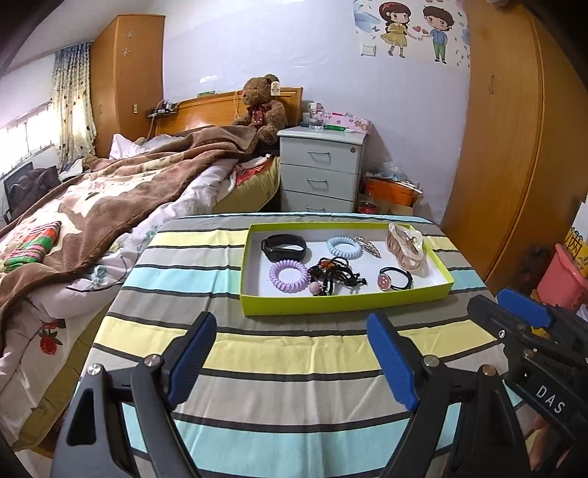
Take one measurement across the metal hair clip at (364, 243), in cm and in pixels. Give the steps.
Actual span ≈ 5.2 cm
Opposite edges: (356, 235), (380, 257)
Span in pixels = √((380 − 356)² + (257 − 235)²) = 33 px
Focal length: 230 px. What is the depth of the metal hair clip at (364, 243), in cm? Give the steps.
Distance = focal length × actual span ÷ span in pixels = 230 × 5.2 ÷ 33 = 36.2 cm
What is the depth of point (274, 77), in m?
0.97
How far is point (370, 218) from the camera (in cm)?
43.9
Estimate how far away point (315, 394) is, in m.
0.18
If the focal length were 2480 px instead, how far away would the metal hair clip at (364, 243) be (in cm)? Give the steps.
Distance = focal length × actual span ÷ span in pixels = 2480 × 5.2 ÷ 33 = 390.8 cm
